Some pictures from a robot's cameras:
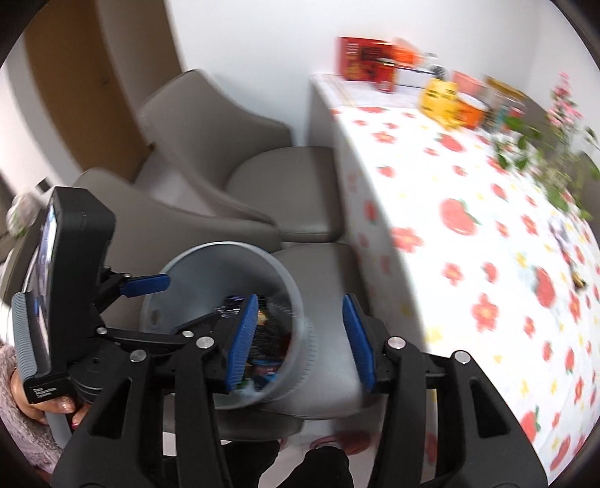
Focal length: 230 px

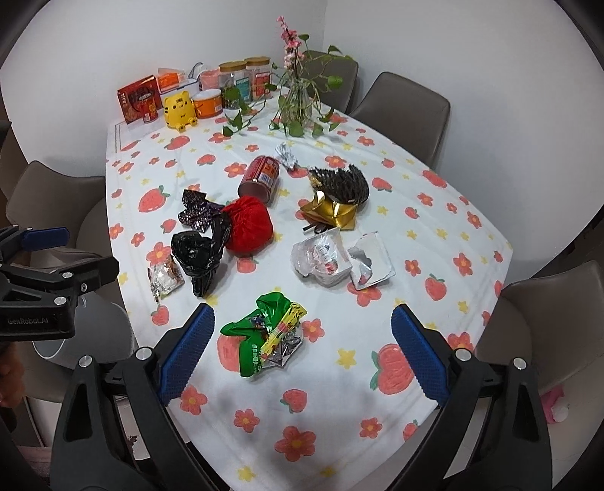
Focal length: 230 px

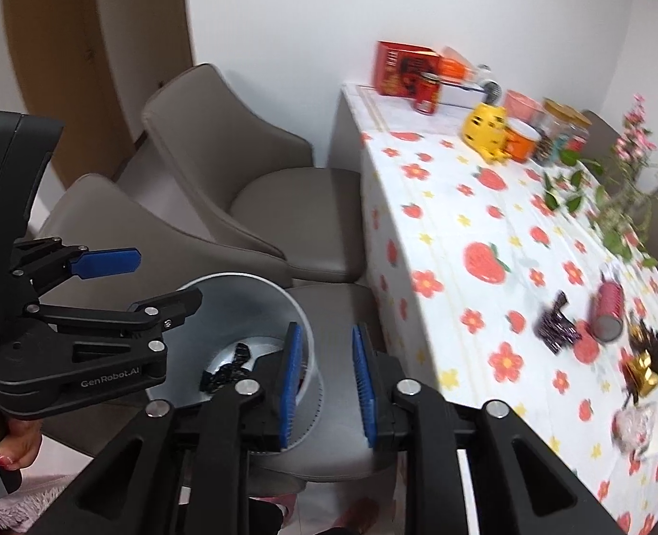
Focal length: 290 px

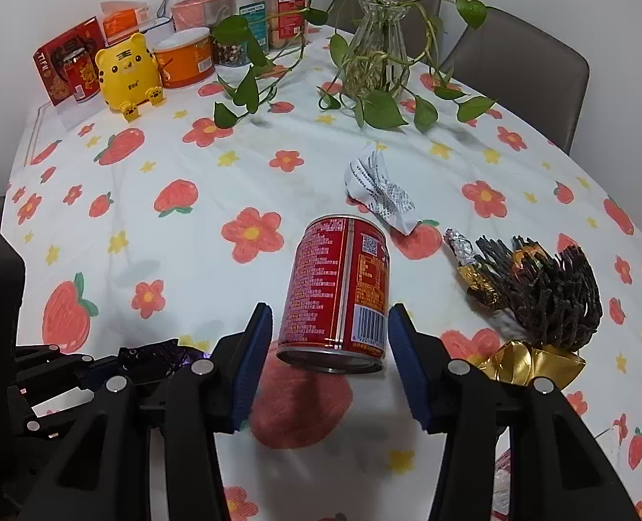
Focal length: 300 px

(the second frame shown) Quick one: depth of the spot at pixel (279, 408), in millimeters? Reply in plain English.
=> The z-distance from the camera to the spot at pixel (279, 408) is 252 mm.
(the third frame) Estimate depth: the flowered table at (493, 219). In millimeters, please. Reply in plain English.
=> The depth at the flowered table at (493, 219) is 466 mm.
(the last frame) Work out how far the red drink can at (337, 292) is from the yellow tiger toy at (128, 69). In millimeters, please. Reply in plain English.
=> In the real scene, the red drink can at (337, 292) and the yellow tiger toy at (128, 69) are separated by 461 mm, point to point.
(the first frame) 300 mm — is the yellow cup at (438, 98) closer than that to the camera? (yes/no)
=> No.
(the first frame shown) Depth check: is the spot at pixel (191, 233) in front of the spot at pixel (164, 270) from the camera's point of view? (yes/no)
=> No.
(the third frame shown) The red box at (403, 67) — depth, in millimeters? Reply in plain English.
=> The camera is separated from the red box at (403, 67) by 683 mm.
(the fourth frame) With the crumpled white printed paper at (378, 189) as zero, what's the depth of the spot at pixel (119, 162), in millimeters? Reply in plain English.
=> The distance from the camera to the spot at pixel (119, 162) minus the distance to the crumpled white printed paper at (378, 189) comes out to 56 mm.
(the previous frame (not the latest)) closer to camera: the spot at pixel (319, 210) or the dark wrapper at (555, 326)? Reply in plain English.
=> Depth-wise, of the spot at pixel (319, 210) and the dark wrapper at (555, 326), the nearer is the dark wrapper at (555, 326).
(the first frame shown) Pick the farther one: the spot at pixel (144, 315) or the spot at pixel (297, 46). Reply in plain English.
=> Of the spot at pixel (144, 315) and the spot at pixel (297, 46), the more remote from the camera is the spot at pixel (297, 46).
